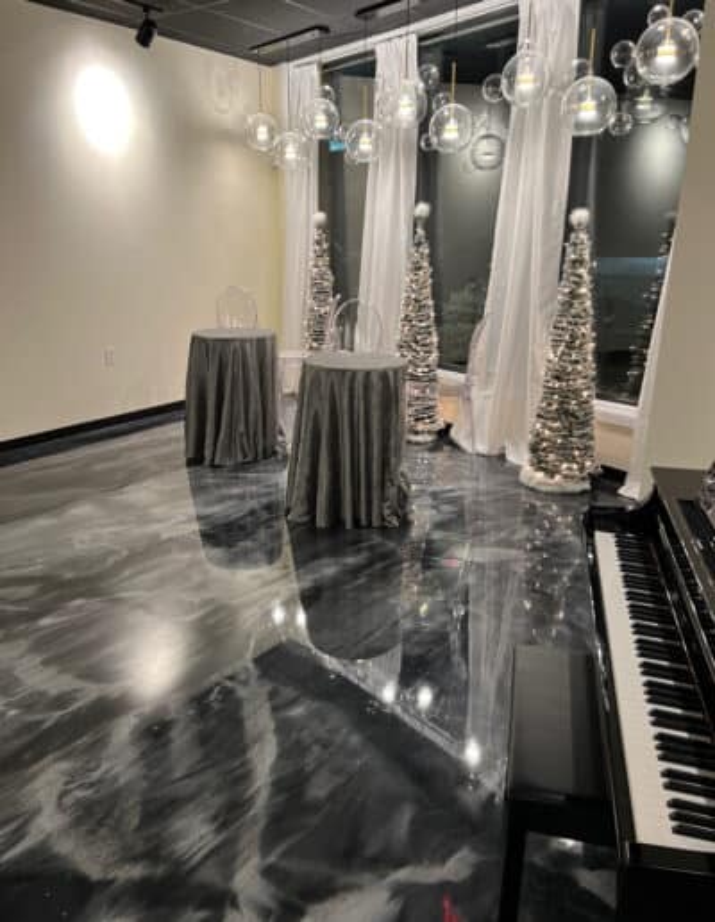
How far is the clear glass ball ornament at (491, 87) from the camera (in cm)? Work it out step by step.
Edges: (492, 73), (492, 105)
Real size ≈ 17.1 cm
Size in the image = 105 - 73 = 32 px
Focal length ≈ 690 px
Depth = focal length · real size / size in the image = 690 · 17.1 / 32 = 368.7 cm
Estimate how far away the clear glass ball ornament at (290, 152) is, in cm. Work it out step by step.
Edges: (290, 130), (290, 169)
Real size ≈ 28.0 cm
Size in the image = 169 - 130 = 39 px
Depth = focal length · real size / size in the image = 690 · 28.0 / 39 = 495.4 cm
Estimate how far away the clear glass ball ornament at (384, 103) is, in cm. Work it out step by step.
Edges: (387, 86), (383, 125)
Real size ≈ 23.8 cm
Size in the image = √((387 - 383)² + (125 - 86)²) = 39 px
Depth = focal length · real size / size in the image = 690 · 23.8 / 39 = 421.1 cm
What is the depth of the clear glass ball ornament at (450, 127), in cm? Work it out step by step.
Edges: (450, 101), (450, 153)
Real size ≈ 27.6 cm
Size in the image = 153 - 101 = 52 px
Depth = focal length · real size / size in the image = 690 · 27.6 / 52 = 366.2 cm
